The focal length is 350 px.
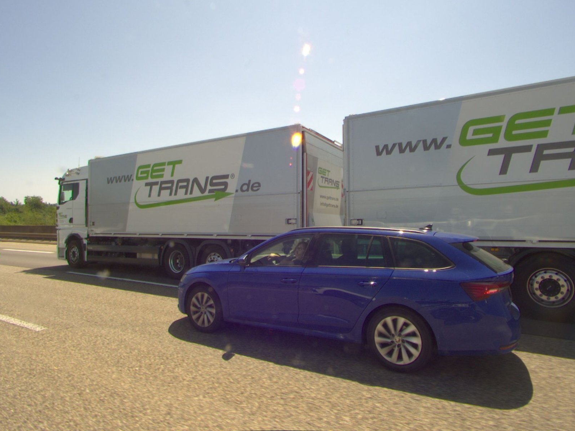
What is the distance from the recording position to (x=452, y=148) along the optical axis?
20.3ft

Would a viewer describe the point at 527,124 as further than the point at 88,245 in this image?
No

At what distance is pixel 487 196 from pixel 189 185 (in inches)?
275

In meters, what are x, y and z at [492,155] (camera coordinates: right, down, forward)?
(3.38, -0.95, 5.92)

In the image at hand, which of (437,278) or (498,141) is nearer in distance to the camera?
(437,278)

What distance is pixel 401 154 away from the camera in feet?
22.1

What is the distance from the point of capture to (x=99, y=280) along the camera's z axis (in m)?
9.40

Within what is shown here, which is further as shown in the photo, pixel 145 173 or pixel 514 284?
pixel 145 173

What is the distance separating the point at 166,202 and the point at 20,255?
1199 cm

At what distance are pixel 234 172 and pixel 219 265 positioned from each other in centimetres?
420

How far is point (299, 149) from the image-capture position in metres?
7.84

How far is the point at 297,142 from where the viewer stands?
308 inches

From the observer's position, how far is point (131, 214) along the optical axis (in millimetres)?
10690

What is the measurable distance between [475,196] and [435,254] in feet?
9.97

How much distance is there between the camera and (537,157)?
5.63 m

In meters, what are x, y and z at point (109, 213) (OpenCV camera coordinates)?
(-5.71, -0.04, 11.17)

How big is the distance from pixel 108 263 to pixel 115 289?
20.2 ft

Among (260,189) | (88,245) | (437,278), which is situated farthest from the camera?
(88,245)

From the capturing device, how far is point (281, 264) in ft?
14.5

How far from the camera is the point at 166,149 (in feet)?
32.6

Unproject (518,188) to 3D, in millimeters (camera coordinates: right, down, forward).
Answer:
(3686, -418, 5743)

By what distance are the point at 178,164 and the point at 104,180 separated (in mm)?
3274

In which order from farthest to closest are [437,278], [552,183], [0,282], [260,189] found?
[0,282]
[260,189]
[552,183]
[437,278]
